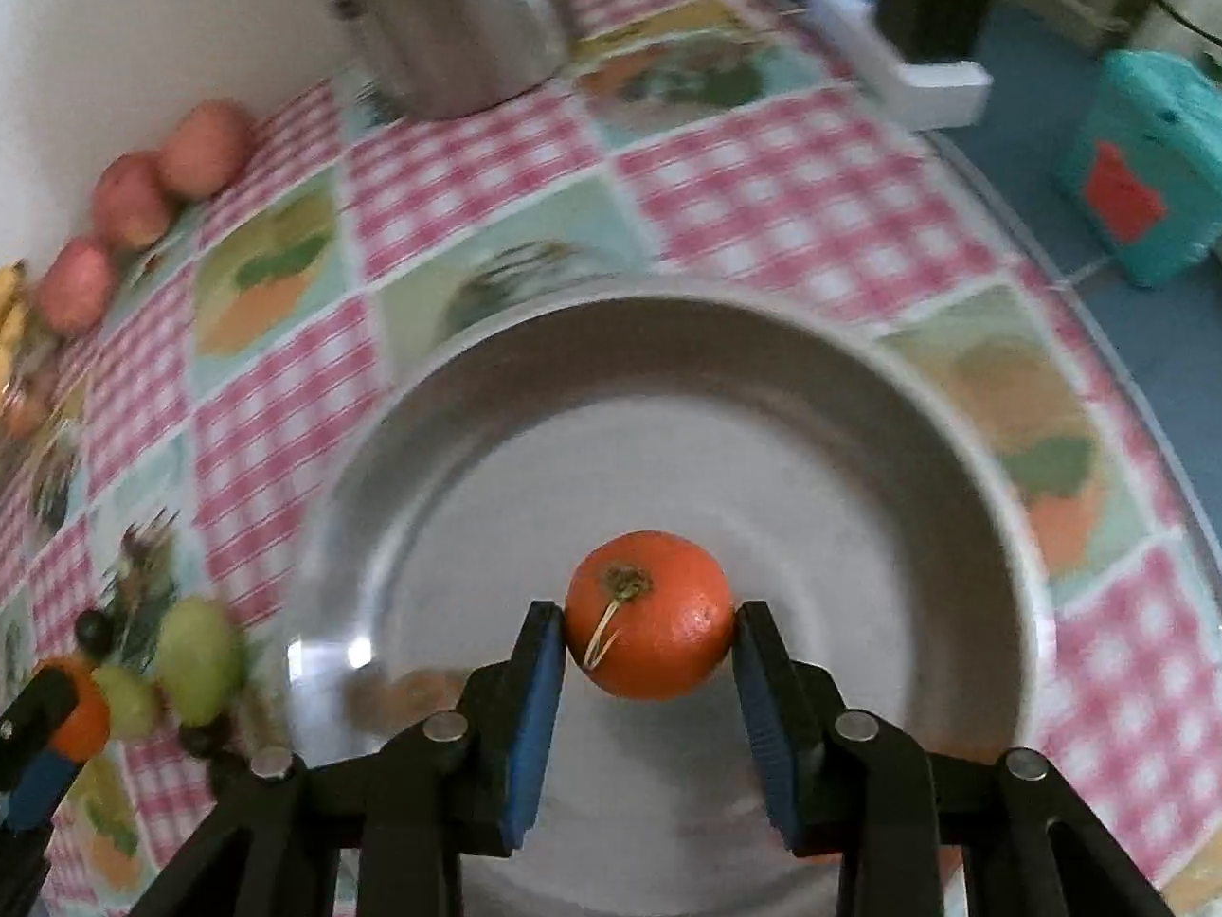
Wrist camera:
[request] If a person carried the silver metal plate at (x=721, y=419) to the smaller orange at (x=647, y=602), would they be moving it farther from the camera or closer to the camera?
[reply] Closer.
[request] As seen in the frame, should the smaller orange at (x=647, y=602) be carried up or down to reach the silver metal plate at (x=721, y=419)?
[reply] Up.
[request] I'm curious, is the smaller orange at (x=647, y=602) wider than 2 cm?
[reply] Yes.
